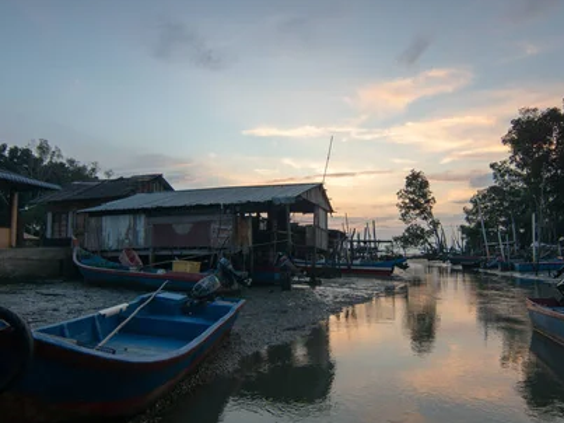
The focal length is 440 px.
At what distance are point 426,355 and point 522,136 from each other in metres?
34.8

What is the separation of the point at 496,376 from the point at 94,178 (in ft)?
150

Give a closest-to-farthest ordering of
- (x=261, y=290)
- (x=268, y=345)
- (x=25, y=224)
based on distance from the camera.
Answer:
(x=268, y=345) → (x=261, y=290) → (x=25, y=224)

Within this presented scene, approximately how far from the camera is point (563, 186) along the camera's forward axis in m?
36.1

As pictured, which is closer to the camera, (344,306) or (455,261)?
(344,306)

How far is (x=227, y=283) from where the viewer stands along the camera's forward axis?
15.9m

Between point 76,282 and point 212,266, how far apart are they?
5.39 meters

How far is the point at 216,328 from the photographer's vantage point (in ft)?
23.8

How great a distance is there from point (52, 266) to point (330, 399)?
1676 cm

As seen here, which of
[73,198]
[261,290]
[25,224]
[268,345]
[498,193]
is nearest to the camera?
[268,345]

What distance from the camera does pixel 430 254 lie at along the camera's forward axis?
5953 centimetres

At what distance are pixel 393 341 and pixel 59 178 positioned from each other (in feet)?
131

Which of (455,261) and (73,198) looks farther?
(455,261)

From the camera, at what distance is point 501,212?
4994 cm

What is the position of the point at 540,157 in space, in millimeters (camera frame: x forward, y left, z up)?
(36436, -22207, 4593)

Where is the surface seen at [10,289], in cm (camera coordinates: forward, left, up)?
(1487, 876, -255)

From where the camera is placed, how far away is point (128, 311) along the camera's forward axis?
25.7 feet

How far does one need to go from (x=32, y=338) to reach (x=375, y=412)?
410 centimetres

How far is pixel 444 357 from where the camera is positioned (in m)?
8.38

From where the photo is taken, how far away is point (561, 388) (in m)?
6.51

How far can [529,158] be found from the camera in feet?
124

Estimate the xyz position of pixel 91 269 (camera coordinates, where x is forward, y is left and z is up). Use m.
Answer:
(17.50, 7.30, -2.28)

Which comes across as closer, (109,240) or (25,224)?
(109,240)
